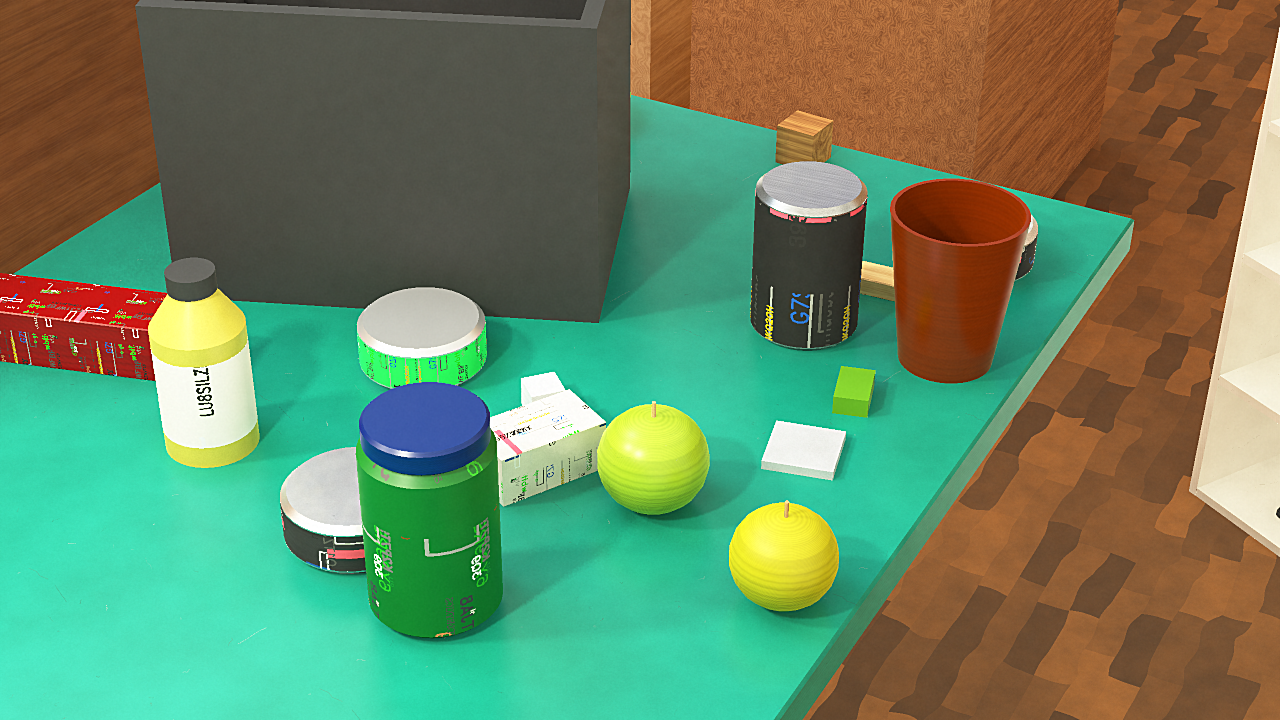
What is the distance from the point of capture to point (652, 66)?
136.40 inches

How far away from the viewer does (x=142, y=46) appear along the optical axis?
1300 mm

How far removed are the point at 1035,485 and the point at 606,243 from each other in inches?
57.49

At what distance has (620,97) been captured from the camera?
143.1cm

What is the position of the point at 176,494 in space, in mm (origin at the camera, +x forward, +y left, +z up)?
(1213, 282, -82)

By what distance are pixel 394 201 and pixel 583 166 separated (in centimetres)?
13.3

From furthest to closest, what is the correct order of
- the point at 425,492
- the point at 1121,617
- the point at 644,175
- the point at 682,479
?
1. the point at 1121,617
2. the point at 644,175
3. the point at 682,479
4. the point at 425,492

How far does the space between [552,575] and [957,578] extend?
58.42 inches

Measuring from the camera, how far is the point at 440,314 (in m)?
1.322

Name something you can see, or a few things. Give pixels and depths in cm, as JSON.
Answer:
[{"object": "can", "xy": [807, 255], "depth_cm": 130.6}, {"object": "block", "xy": [804, 138], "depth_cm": 155.5}]

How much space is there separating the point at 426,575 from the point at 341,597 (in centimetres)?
8.4

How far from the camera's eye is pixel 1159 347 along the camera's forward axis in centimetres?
301.4

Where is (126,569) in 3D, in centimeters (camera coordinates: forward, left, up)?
(115.3, 29.7, -12.1)

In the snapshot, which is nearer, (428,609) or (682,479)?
(428,609)

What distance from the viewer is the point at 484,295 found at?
4.518 ft

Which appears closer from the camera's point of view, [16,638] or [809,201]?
[16,638]

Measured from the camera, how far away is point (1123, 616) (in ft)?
8.180

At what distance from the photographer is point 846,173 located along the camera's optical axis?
1332 millimetres
